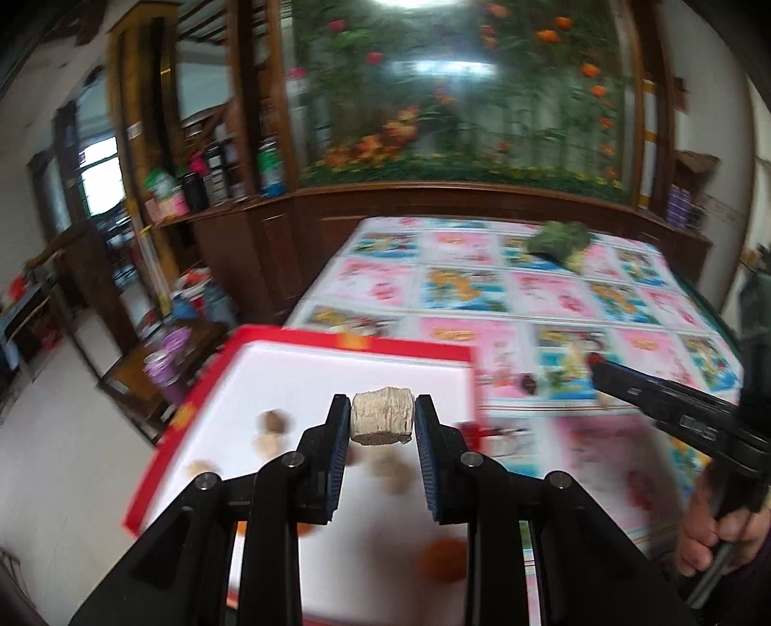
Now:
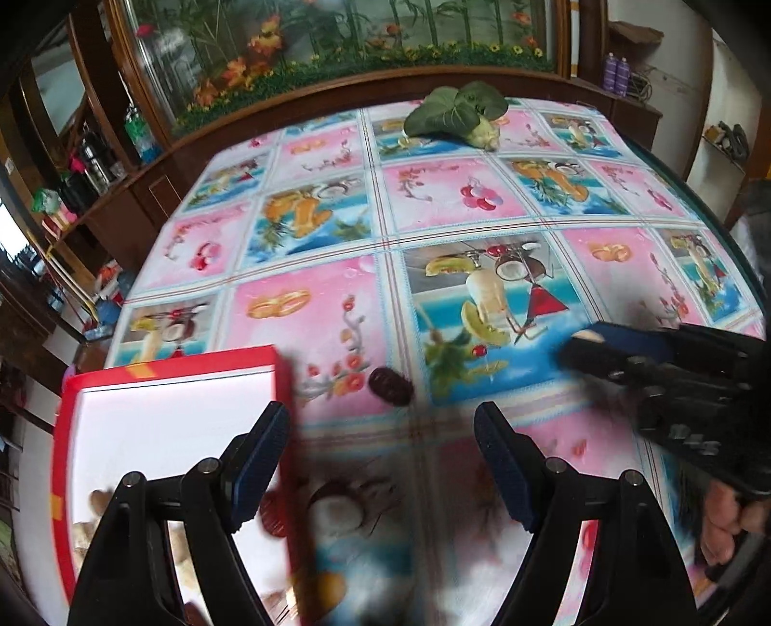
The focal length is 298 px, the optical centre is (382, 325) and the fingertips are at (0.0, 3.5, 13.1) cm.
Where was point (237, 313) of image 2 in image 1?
[423, 333]
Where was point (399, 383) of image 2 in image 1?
[534, 386]
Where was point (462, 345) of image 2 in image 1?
[561, 375]
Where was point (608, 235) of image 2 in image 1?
[644, 335]
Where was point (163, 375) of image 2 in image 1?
[374, 350]
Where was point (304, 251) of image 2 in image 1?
[466, 310]
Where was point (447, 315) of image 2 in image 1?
[554, 360]
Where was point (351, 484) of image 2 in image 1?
[508, 429]
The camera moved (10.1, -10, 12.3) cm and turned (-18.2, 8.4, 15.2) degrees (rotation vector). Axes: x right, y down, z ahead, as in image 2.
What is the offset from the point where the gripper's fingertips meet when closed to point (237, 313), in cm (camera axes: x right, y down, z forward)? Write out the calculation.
In image 1: (423, 333)
Lens distortion: too large to triangulate
Estimated depth ≈ 22.3 cm
Right of the camera ≈ -11.9 cm
Down from the camera ≈ -1.0 cm
Offset = (right, down, depth) - fingertips = (-11.9, -1.0, 22.3) - (0.0, 3.5, 13.1) = (-11.9, -4.5, 9.2) cm
Would closing now pinch that exact spot? no
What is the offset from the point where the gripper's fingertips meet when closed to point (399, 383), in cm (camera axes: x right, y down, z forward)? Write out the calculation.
In image 1: (534, 386)
Lens distortion: large, but it mostly cancels out here
Corrected for the turn = (534, 386) rotated by (18.2, -8.4, -15.2) degrees = (481, 256)
Shift in y = 256 - 383 = -127 px
Pixels from centre = 256 - 325 = -69 px
Depth = (focal length · move down - pixels from centre · move ahead) / shift = (298 · (-10) - (-69) · 12.3) / (-127) = (-2980 - (-848.7)) / (-127) = -2131.3 / (-127) = 16.8 cm
Right of the camera = (x - centre x) · depth / focal length = (399 - 382) · 16.8 / 298 = 1.0 cm
Down from the camera = (y - centre y) · depth / focal length = (383 - 325) · 16.8 / 298 = 3.3 cm
Offset = (right, down, depth) - fingertips = (1.0, 3.3, 16.8) - (0.0, 3.5, 13.1) = (1.0, -0.2, 3.7) cm
Would closing now pinch that exact spot? no
